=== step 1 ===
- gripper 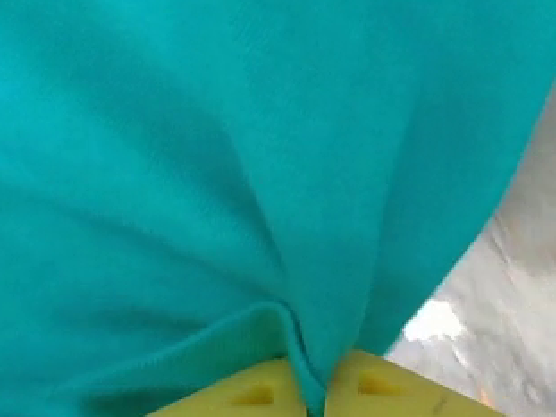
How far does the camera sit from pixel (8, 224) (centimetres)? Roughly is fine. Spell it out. fifteen centimetres
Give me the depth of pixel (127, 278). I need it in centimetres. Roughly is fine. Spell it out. fourteen centimetres
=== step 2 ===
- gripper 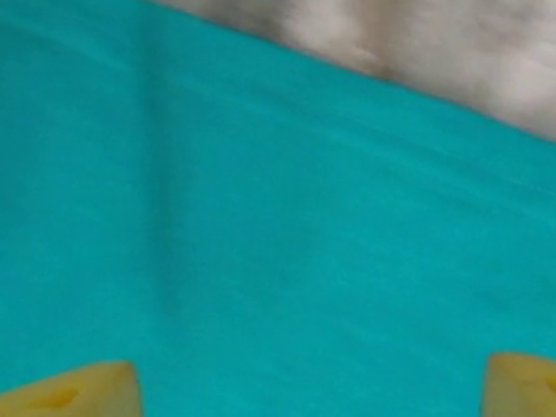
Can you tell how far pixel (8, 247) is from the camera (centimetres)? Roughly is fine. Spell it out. twenty centimetres
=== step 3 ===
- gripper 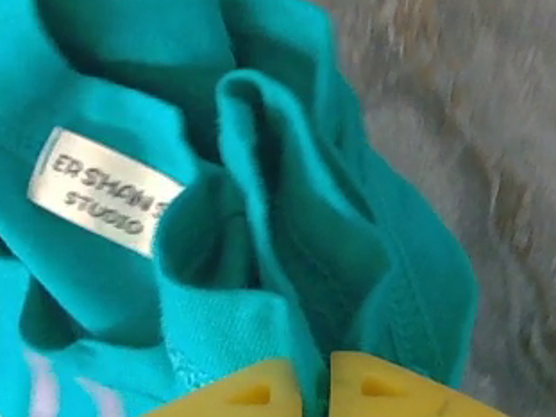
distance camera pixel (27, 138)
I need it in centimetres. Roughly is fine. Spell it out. fourteen centimetres
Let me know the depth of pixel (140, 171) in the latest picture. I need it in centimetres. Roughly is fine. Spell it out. fourteen centimetres
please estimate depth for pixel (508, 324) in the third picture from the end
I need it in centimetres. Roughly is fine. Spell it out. sixteen centimetres
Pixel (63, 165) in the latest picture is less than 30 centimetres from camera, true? yes
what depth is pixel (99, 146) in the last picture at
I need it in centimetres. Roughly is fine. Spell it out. fourteen centimetres
